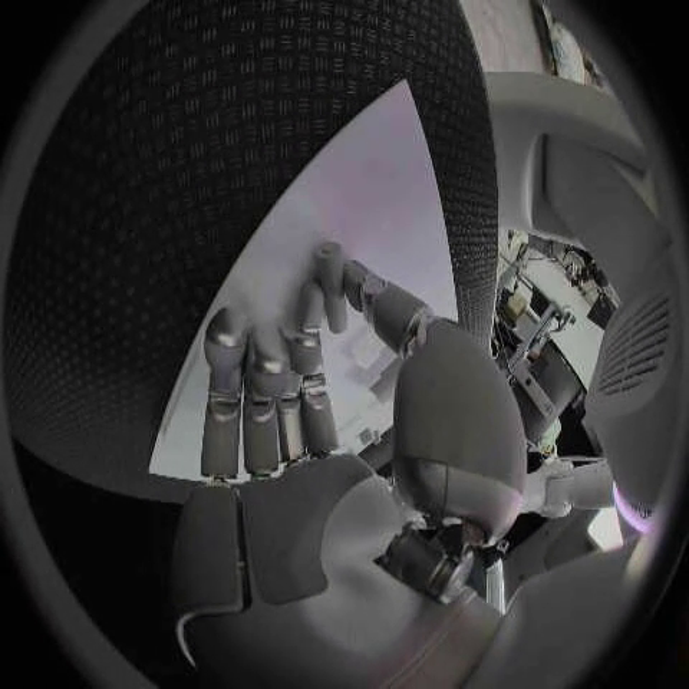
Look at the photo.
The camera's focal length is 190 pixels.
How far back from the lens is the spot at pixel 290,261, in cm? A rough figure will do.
about 10 centimetres

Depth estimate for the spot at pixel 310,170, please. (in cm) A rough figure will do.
about 8 centimetres

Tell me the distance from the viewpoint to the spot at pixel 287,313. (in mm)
about 124 millimetres

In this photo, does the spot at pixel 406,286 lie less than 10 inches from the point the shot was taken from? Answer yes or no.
yes

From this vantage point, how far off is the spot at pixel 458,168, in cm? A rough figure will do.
about 11 centimetres

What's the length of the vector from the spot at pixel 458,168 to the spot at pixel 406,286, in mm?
about 90 millimetres

